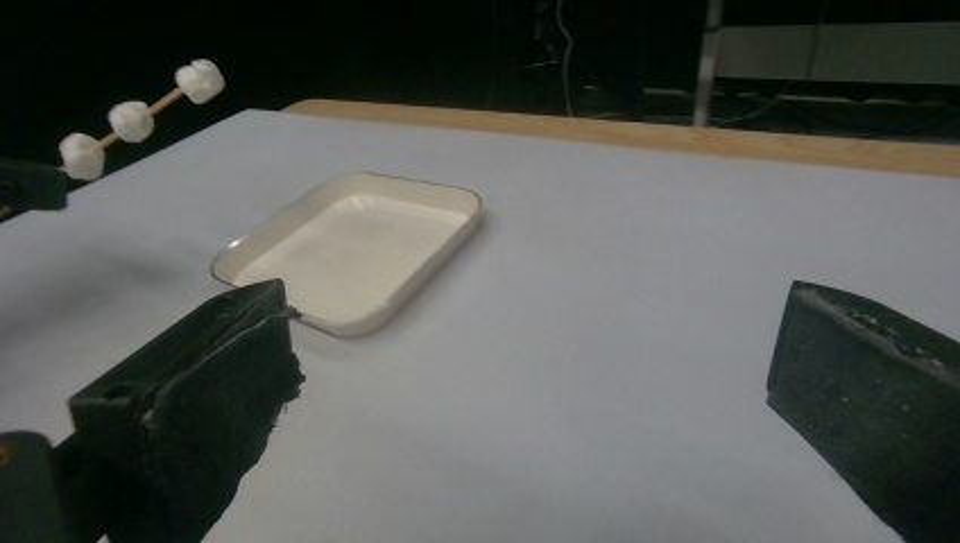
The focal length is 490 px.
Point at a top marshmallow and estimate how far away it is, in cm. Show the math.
Position in the image: (202, 84)
Edge pixels: (182, 90), (219, 71)
Apparent span = √((219 - 182)² + (90 - 71)²) = 42 px
Physical span ≈ 2.2 cm
Distance from the camera = focal length × physical span / apparent span = 490 × 2.2 / 42 = 25.7 cm
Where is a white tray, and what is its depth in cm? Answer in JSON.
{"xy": [354, 245], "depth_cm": 35.4}
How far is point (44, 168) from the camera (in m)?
0.266
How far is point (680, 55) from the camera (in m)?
1.617
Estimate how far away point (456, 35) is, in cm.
157.5
